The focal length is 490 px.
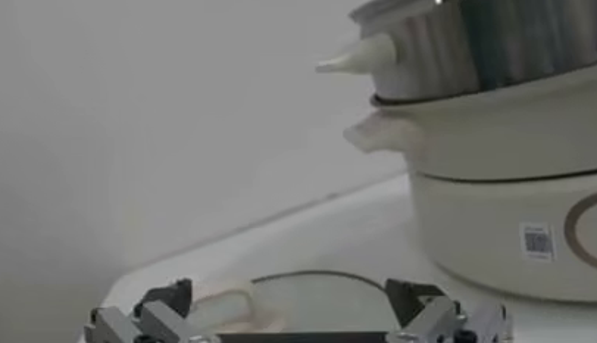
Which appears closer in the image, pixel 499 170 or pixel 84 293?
pixel 499 170

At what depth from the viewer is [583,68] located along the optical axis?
0.26m

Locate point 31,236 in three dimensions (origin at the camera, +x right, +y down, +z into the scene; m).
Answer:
(-0.375, 0.091, 0.651)

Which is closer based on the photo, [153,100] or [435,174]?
[435,174]

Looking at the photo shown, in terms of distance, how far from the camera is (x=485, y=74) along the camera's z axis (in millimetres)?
281

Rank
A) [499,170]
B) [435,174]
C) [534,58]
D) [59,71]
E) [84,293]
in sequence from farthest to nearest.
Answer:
[84,293] → [59,71] → [435,174] → [499,170] → [534,58]

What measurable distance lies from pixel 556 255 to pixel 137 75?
528 millimetres

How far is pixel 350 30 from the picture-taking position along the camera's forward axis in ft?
2.17

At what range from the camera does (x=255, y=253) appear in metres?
0.59

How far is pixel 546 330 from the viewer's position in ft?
0.99

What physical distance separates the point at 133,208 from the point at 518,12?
549mm

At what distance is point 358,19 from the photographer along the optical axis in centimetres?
35.3

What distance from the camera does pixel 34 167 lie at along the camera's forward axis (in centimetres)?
63.3

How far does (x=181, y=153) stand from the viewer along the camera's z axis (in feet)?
2.17

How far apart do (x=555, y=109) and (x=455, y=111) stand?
0.172ft

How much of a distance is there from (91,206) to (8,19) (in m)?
0.27

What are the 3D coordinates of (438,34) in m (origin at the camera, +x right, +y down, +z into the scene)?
(0.081, -0.080, 0.291)

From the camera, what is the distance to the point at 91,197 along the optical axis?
2.146 feet

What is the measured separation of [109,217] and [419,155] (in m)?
0.48

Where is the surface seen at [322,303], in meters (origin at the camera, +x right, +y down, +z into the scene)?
(0.020, 0.111, 0.409)

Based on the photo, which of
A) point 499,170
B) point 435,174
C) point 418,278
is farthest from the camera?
point 418,278

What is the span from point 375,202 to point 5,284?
1.744 feet
